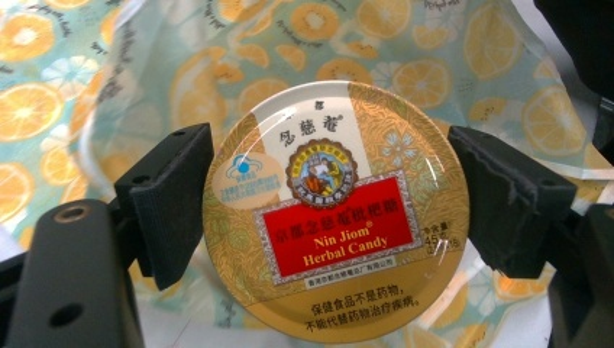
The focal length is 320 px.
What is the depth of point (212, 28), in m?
0.280
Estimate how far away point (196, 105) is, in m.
0.246
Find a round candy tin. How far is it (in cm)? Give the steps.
Position in the image: (335, 206)
Opposite edges: (204, 211), (468, 211)
Size in pixels = 468 - 204 = 264 px
True size ≈ 6.4 cm
Distance from the camera = focal length × true size / size in pixels = 320 × 6.4 / 264 = 7.8 cm
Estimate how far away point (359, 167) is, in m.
0.075
